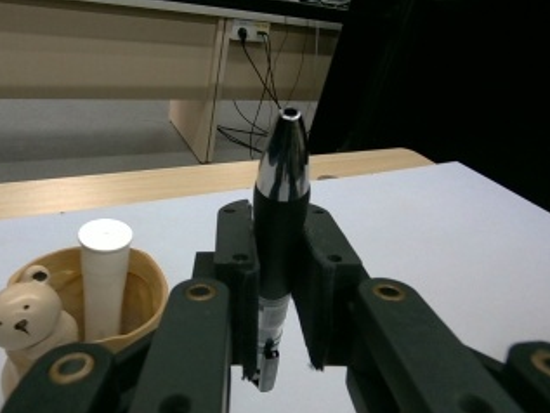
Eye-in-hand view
- camera-nearest of the surface at (200, 33) and the tan bear-shaped holder at (58, 314): the tan bear-shaped holder at (58, 314)
- the surface at (219, 144) range from camera: 198 centimetres
- the surface at (304, 99) depth: 187 centimetres
